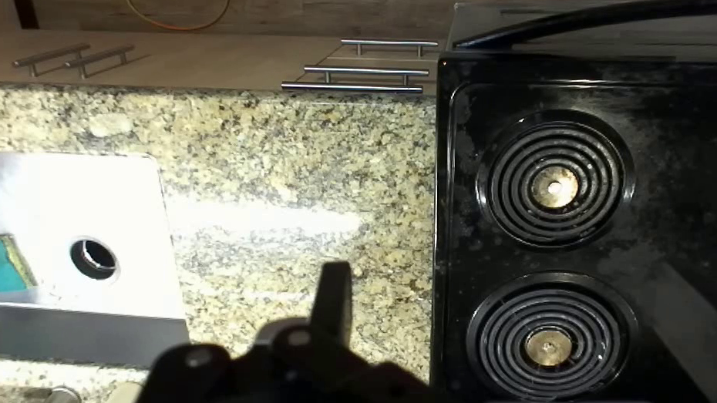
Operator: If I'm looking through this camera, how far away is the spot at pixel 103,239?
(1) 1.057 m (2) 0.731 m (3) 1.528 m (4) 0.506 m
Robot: 1
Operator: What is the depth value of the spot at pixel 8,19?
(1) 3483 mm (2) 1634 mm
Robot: 2
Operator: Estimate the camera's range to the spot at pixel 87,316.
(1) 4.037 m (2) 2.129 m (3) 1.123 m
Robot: 3
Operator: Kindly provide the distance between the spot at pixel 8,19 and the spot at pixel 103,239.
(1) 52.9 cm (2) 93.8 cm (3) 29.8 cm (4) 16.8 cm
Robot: 2
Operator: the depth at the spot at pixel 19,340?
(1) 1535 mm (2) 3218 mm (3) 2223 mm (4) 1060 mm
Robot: 4
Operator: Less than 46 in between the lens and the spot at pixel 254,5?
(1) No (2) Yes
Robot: 1
